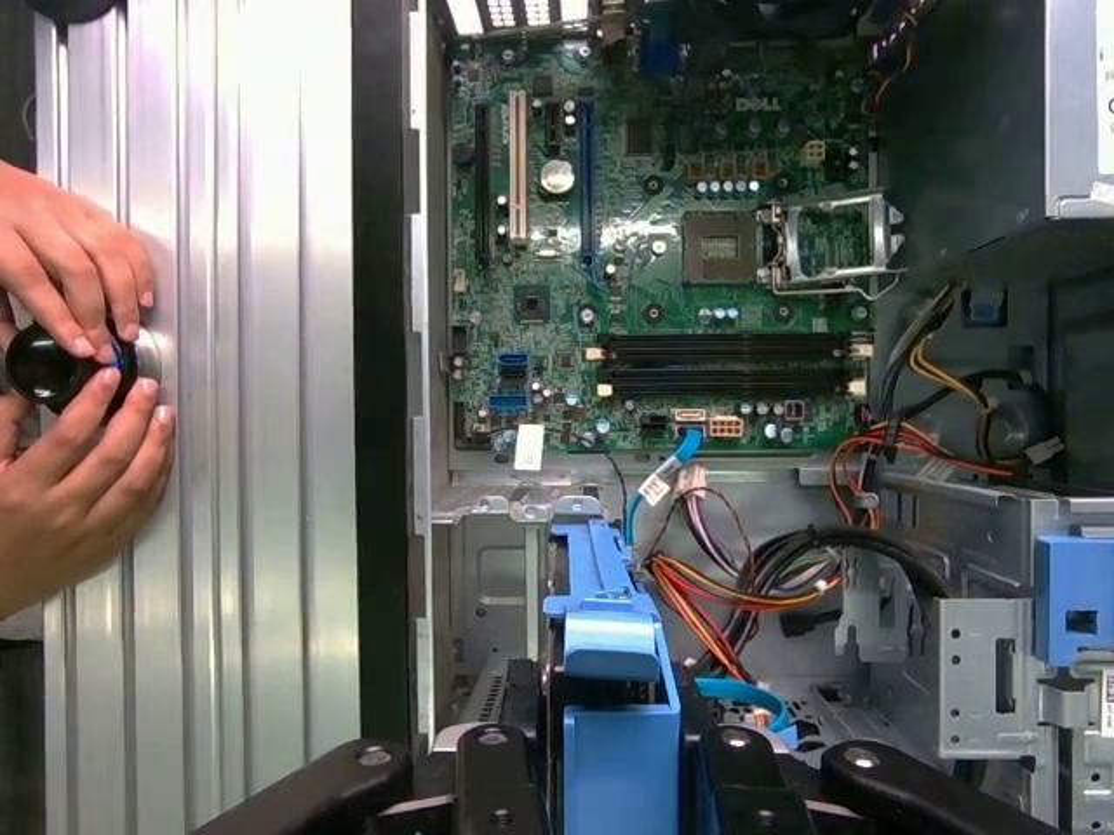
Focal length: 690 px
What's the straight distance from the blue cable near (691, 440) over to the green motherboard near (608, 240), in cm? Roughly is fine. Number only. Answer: 13
